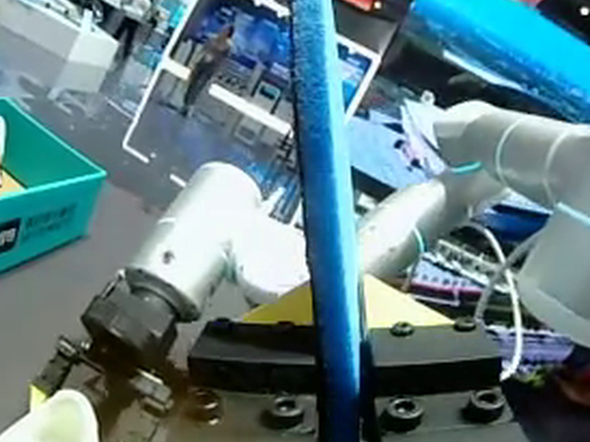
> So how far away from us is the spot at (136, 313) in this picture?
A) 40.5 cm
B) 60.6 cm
A
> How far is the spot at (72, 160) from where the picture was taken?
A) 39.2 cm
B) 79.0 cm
B
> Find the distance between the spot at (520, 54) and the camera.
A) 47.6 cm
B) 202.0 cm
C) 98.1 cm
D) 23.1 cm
B
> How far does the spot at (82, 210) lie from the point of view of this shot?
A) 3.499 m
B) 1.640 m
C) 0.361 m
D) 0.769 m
D
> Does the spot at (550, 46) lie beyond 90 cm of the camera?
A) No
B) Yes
B
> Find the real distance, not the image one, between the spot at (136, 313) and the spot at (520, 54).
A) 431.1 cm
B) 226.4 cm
B
